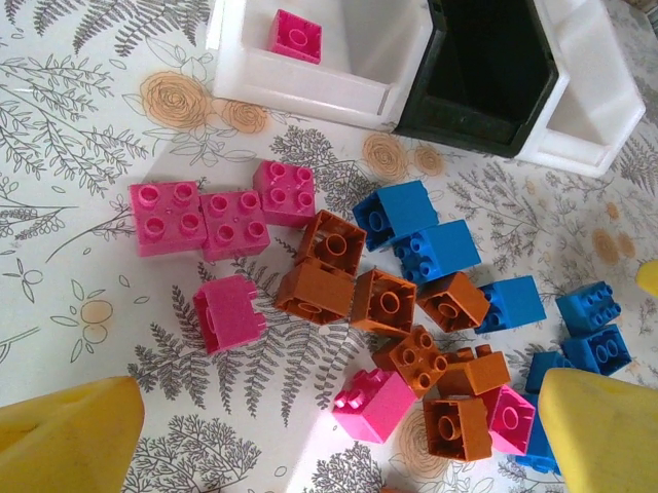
Hey, can you tell me if the orange-brown lego located at [450, 300] is narrower than 20 mm? (yes/no)
no
As the image shows it, is the orange-brown lego located at [450, 300] left or right of the pink brick located at [284, 185]?
right
Quick check: is the pink brick located at [284, 185] too wide for fingers that open to 13 mm? (yes/no)
yes
Compared with the orange-brown plastic brick located at [414, 356], which side is the pink brick located at [284, 185] on in the image, left or right?
left
